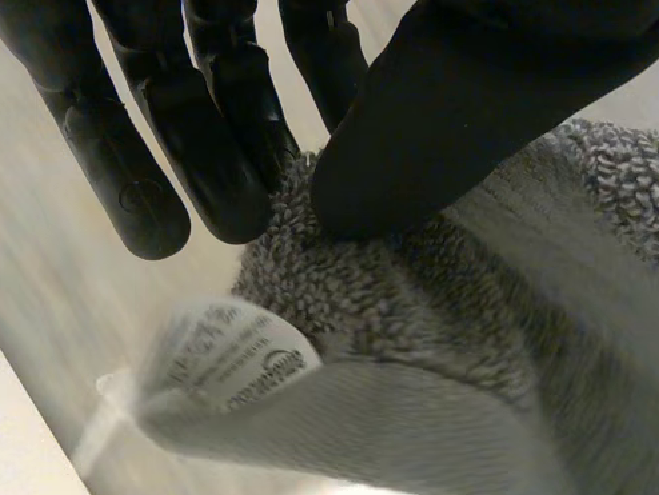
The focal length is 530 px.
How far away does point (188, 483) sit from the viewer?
0.613 m

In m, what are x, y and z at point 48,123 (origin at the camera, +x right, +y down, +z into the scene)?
(-0.324, -0.144, 0.583)

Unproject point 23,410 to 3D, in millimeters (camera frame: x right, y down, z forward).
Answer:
(-340, 181, 557)

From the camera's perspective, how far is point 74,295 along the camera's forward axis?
59.3cm

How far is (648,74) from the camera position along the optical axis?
65.8 cm

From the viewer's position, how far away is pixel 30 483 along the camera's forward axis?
1.650 feet

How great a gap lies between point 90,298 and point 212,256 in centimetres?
15.2

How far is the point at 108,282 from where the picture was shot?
1.957 ft

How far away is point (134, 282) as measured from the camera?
23.61 inches

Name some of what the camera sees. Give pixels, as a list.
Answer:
- towel (468, 327)
- white label (230, 358)

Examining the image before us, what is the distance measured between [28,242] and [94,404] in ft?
0.675

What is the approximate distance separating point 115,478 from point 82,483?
0.037 m

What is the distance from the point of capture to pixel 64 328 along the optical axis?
59.3cm

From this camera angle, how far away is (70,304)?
23.32 inches

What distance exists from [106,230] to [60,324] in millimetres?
124
